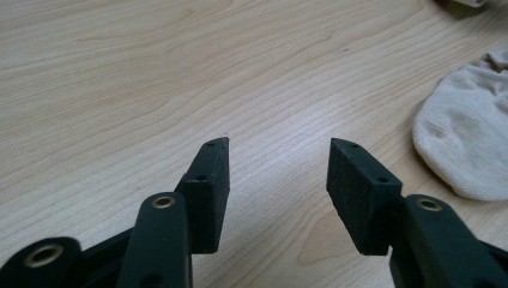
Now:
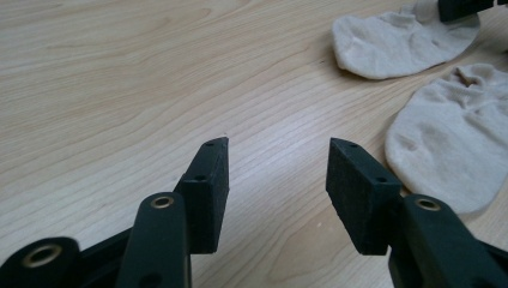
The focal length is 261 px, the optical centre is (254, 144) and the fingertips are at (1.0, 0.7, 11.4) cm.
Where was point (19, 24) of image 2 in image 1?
[51, 18]
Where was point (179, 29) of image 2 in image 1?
[202, 20]
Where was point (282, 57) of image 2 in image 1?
[304, 45]
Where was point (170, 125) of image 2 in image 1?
[198, 112]
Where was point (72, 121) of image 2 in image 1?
[105, 109]
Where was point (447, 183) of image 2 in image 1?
[479, 170]
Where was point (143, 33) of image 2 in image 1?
[167, 24]
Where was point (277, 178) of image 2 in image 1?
[304, 164]
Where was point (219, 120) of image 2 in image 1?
[245, 108]
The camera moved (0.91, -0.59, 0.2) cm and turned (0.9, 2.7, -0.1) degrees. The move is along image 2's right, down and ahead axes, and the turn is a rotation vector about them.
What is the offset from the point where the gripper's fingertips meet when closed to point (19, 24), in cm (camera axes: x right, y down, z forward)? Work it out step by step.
Same point in image 1: (51, 18)
Lens distortion: small
Without the rotation = (51, 18) rotated by (-0.9, -2.7, 0.1) degrees = (32, 18)
Disparity in x = 32 - 19 = 13 px
Pixels from centre = 32 - 254 = -222 px
Depth = (focal length * move right - pixels from centre * move ahead) / disparity = (261 * 0.91 - (-222) * 0.2) / 13 = (237.51 - (-44.4)) / 13 = 281.91 / 13 = 21.7 cm
Right of the camera = (x - centre x) * depth / focal length = (19 - 254) * 21.7 / 261 = -19.5 cm
Down from the camera = (y - centre y) * depth / focal length = (24 - 144) * 21.7 / 261 = -10.0 cm
Offset = (right, down, depth) - fingertips = (-19.5, -10.0, 21.7) - (1.0, 0.7, 11.4) = (-20.5, -10.7, 10.3) cm
Between the fingers? no
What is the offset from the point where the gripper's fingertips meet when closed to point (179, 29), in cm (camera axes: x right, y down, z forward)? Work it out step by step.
Same point in image 1: (202, 20)
Lens distortion: small
Without the rotation = (202, 20) rotated by (-0.9, -2.7, 0.1) degrees = (190, 24)
Disparity in x = 190 - 179 = 11 px
Pixels from centre = 190 - 254 = -64 px
Depth = (focal length * move right - pixels from centre * move ahead) / disparity = (261 * 0.91 - (-64) * 0.2) / 11 = (237.51 - (-12.8)) / 11 = 250.31 / 11 = 22.8 cm
Right of the camera = (x - centre x) * depth / focal length = (179 - 254) * 22.8 / 261 = -6.6 cm
Down from the camera = (y - centre y) * depth / focal length = (29 - 144) * 22.8 / 261 = -10.0 cm
Offset = (right, down, depth) - fingertips = (-6.6, -10.0, 22.8) - (1.0, 0.7, 11.4) = (-7.6, -10.7, 11.4) cm
Between the fingers? no
